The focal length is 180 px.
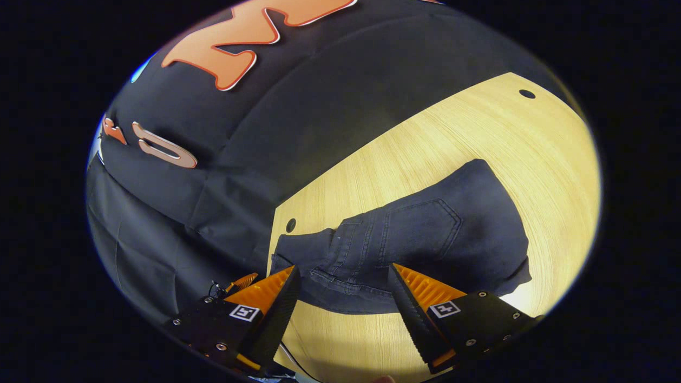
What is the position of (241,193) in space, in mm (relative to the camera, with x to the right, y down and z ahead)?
(-356, 8, 552)

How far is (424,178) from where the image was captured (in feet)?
0.952

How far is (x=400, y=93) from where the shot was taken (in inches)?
13.00

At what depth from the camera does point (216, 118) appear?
294mm

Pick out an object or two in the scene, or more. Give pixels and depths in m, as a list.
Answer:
- black cloth wall (208, 159): 0.386 m
- light wooden table (478, 132): 0.244 m

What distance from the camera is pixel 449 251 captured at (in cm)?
16.2

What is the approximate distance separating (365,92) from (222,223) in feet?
2.446

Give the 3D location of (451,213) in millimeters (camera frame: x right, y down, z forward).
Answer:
(140, 31, 185)

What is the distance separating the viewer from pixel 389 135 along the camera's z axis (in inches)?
16.45

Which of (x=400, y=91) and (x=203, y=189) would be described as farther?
(x=203, y=189)

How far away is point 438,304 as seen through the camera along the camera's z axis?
0.065m

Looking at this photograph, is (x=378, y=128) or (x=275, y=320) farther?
(x=378, y=128)

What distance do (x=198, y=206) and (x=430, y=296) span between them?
77.2 centimetres

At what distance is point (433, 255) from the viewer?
173mm

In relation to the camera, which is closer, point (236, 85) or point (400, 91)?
point (236, 85)

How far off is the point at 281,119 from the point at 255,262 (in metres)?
0.813

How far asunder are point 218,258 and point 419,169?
92.6cm

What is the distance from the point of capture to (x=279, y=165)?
1.558 ft
